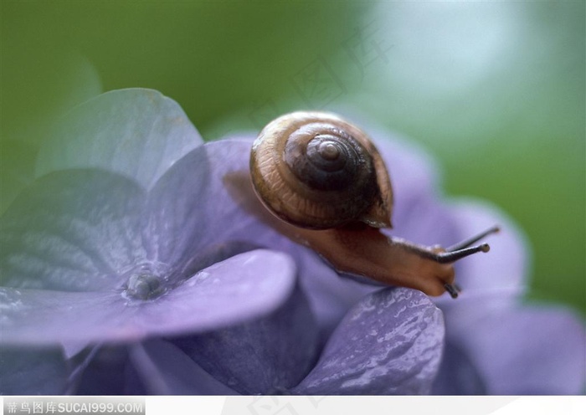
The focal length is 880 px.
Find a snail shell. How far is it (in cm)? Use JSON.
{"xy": [321, 172], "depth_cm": 8.7}
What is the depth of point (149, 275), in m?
0.078
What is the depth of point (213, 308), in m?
0.072
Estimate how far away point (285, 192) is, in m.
0.088
